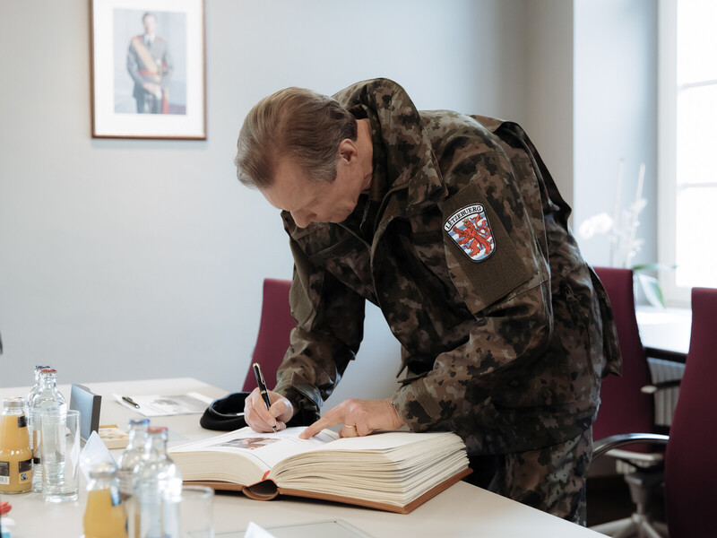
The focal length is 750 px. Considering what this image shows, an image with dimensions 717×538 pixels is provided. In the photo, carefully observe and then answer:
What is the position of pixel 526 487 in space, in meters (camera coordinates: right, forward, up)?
(0.30, 1.36, -0.39)

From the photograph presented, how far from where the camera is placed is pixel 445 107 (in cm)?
387

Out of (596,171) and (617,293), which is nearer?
(617,293)

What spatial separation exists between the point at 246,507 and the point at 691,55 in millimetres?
3448

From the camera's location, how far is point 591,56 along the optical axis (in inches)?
144

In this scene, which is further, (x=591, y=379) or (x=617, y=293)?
(x=617, y=293)

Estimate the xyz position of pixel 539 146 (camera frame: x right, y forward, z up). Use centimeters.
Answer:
(94, 390, 63)

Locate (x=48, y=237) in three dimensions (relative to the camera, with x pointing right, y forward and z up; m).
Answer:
(-1.29, 3.13, 0.13)

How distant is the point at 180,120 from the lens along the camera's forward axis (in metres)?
3.33

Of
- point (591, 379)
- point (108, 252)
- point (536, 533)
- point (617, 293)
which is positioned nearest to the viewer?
point (536, 533)

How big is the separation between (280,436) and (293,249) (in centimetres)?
44

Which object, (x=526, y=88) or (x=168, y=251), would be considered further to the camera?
(x=526, y=88)

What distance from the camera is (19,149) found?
10.1ft

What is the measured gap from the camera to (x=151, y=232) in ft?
10.8

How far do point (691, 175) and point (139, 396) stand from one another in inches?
115

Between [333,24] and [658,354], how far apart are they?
2.15 m

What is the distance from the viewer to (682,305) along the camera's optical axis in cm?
370

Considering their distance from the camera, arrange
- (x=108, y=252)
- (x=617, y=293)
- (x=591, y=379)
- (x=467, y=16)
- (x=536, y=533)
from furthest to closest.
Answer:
(x=467, y=16), (x=108, y=252), (x=617, y=293), (x=591, y=379), (x=536, y=533)

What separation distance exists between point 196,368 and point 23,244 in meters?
0.90

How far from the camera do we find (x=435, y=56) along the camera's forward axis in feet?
12.5

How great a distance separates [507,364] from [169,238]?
2.43 metres

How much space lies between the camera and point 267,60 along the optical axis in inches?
137

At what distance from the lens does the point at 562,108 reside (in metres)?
3.75
